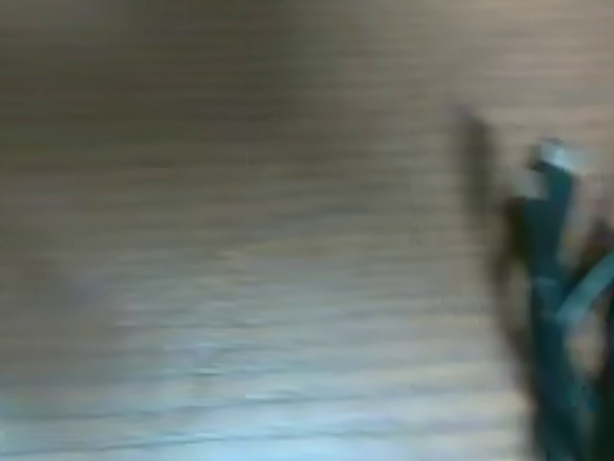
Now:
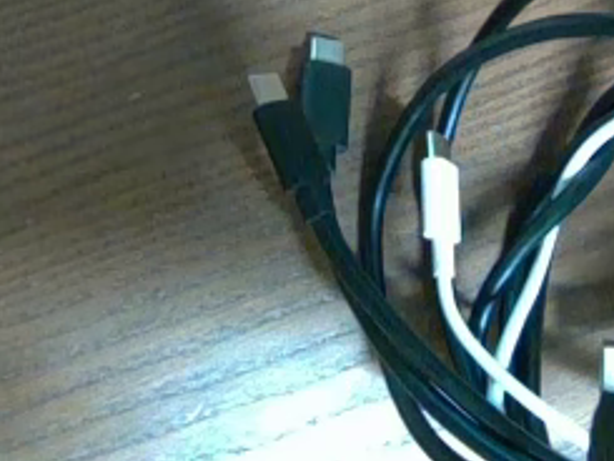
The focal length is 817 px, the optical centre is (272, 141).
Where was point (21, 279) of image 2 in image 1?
[231, 284]
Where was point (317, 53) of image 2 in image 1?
[560, 161]
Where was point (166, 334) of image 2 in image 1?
[346, 375]
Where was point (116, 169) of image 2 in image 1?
[343, 209]
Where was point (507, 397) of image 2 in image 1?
out of view
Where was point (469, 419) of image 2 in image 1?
out of view
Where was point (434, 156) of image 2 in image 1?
out of view
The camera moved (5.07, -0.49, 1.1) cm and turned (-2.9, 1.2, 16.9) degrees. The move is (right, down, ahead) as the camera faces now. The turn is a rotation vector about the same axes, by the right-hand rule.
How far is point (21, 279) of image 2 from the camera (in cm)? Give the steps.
In image 1: (231, 284)
Lens distortion: small
Corrected for the turn = (231, 284) rotated by (2.9, -1.2, -16.9) degrees = (251, 251)
Shift in x = 251 - 21 = 230 px
Pixels from centre = 251 - 272 = -21 px
Depth = (focal length * move right - pixels from centre * move ahead) / shift = (817 * 5.07 - (-21) * 1.1) / 230 = (4142.19 - (-23.1)) / 230 = 4165.29 / 230 = 18.1 cm
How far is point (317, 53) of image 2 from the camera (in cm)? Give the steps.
In image 1: (560, 161)
Lens distortion: small
Corrected for the turn = (560, 161) rotated by (2.9, -1.2, -16.9) degrees = (529, 39)
Shift in x = 529 - 317 = 212 px
Pixels from centre = 529 - 272 = 257 px
Depth = (focal length * move right - pixels from centre * move ahead) / shift = (817 * 5.07 - 257 * 1.1) / 212 = (4142.19 - 282.7) / 212 = 3859.49 / 212 = 18.2 cm
